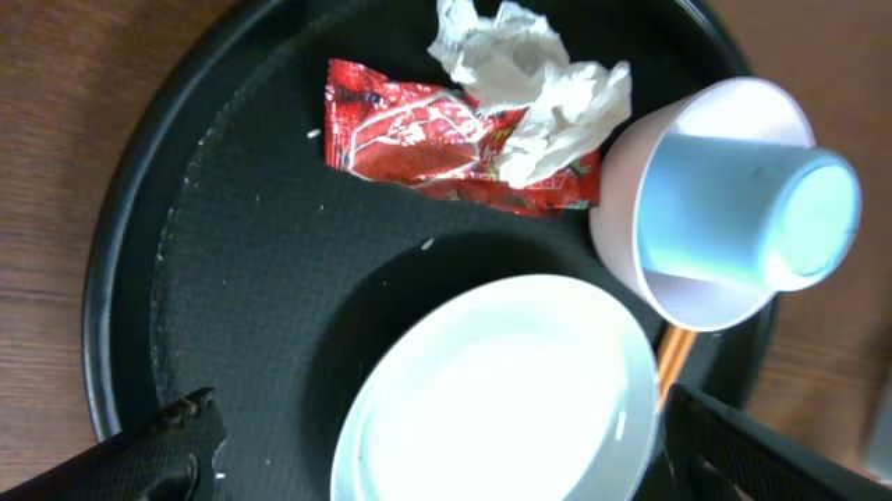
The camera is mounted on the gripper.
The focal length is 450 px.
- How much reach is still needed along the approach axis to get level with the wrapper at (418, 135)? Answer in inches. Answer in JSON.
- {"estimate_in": 5}
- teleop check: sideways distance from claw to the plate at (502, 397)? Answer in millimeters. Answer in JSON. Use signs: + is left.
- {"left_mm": -30}
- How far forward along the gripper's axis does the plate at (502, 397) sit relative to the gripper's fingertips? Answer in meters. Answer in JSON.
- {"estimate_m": 0.11}
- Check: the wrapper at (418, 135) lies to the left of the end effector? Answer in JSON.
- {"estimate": true}
